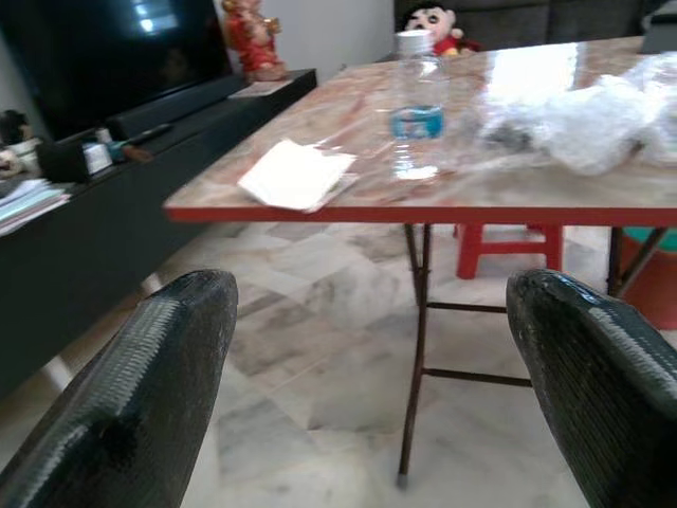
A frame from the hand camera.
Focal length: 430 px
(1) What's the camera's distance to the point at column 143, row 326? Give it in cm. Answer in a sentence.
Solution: The point at column 143, row 326 sits 6.7 cm from the camera.
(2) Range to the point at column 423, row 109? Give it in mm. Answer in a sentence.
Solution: The point at column 423, row 109 has a depth from the camera of 419 mm.
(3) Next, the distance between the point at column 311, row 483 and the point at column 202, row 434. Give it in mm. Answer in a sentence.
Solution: The segment joining the point at column 311, row 483 and the point at column 202, row 434 has a length of 967 mm.
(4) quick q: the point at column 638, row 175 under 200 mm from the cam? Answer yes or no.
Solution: no
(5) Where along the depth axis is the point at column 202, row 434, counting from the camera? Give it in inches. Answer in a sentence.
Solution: The estimated depth of the point at column 202, row 434 from the camera is 3.2 in.
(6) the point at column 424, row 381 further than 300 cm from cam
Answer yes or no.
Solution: no
